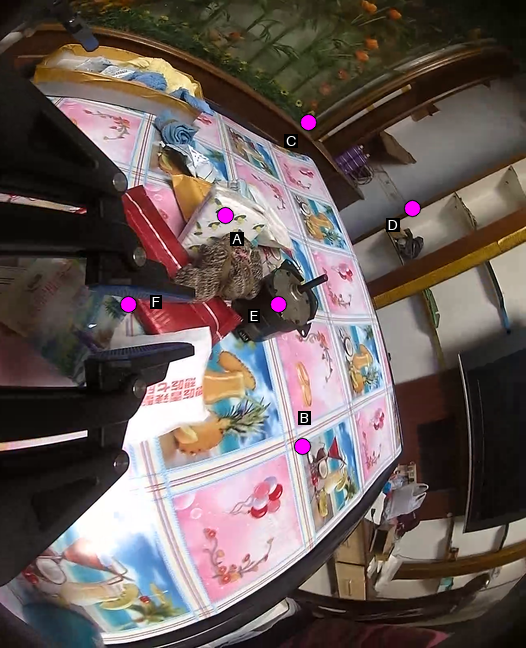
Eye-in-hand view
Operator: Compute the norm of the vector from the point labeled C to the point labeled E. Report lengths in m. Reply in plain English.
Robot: Taking depth into account, the point labeled C and the point labeled E are 1.42 m apart.
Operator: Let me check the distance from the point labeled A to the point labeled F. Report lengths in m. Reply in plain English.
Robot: The actual distance between the point labeled A and the point labeled F is close to 0.10 m.
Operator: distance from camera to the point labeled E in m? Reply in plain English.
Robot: The point labeled E sits 0.21 m from the camera.
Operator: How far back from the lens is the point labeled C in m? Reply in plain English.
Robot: The distance from the camera to the point labeled C is 1.05 m.
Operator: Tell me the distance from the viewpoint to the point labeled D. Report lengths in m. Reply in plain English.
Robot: The range from the camera to the point labeled D is 1.08 m.
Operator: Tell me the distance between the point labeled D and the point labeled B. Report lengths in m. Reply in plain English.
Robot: The straight-line distance between the point labeled D and the point labeled B is 1.41 m.
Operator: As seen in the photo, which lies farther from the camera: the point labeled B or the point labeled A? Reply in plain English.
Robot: Between the point labeled A and the point labeled B, the one that lies farther from the camera is the point labeled B.
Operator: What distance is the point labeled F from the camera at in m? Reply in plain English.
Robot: Measured from the camera, the point labeled F is 0.17 m away.
